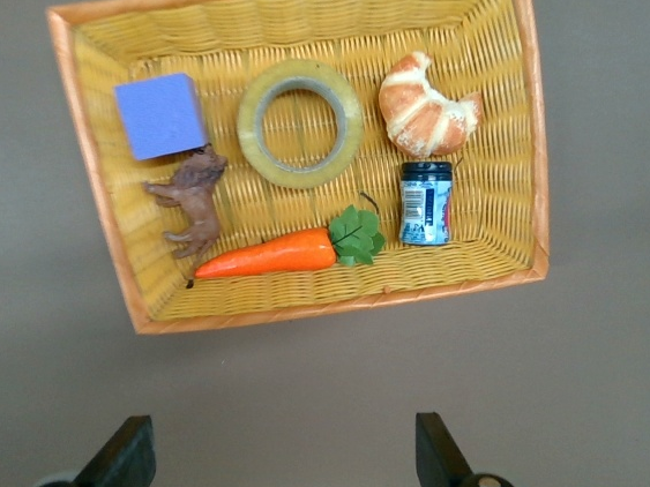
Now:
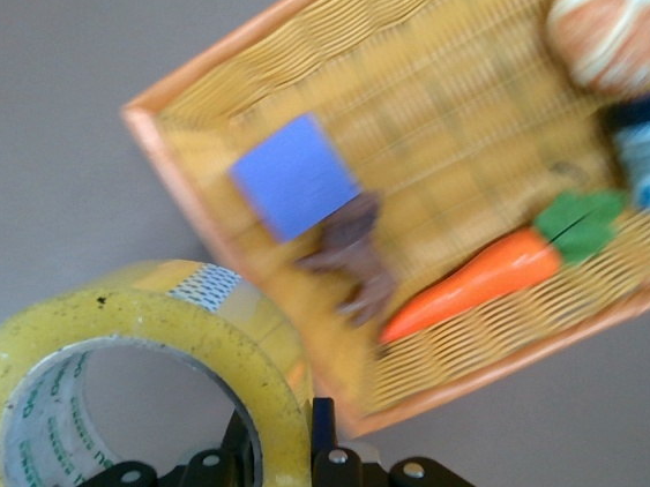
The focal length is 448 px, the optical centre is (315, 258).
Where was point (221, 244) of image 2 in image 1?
[87, 143]
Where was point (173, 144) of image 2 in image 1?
[81, 54]
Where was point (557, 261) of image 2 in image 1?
[334, 257]
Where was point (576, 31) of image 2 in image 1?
[390, 100]
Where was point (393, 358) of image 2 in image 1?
[198, 290]
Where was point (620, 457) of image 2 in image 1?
[348, 436]
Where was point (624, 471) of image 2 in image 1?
[347, 449]
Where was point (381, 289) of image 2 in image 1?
[205, 231]
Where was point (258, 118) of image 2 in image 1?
[160, 69]
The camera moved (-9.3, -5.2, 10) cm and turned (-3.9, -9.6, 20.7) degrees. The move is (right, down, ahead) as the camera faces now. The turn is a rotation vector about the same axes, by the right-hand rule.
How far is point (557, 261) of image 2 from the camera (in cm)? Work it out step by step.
Same point in image 1: (334, 257)
Lens distortion: small
Corrected for the turn = (334, 257) rotated by (3.9, 9.6, -20.7) degrees = (402, 206)
Disparity in x = 402 − 557 = -155 px
Pixels from centre = 402 − 315 = 87 px
Depth = (focal length × move right − pixels from centre × move ahead) ÷ disparity = (448 × (-9.3) − 87 × 10) ÷ (-155) = (-4166.4 − 870) ÷ (-155) = -5036.4 ÷ (-155) = 32.5 cm
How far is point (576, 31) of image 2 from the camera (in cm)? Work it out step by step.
Same point in image 1: (390, 100)
Lens distortion: small
Corrected for the turn = (390, 100) rotated by (3.9, 9.6, -20.7) degrees = (400, 28)
Disparity in x = 400 − 576 = -176 px
Pixels from centre = 400 − 315 = 85 px
Depth = (focal length × move right − pixels from centre × move ahead) ÷ disparity = (448 × (-9.3) − 85 × 10) ÷ (-176) = (-4166.4 − 850) ÷ (-176) = -5016.4 ÷ (-176) = 28.5 cm
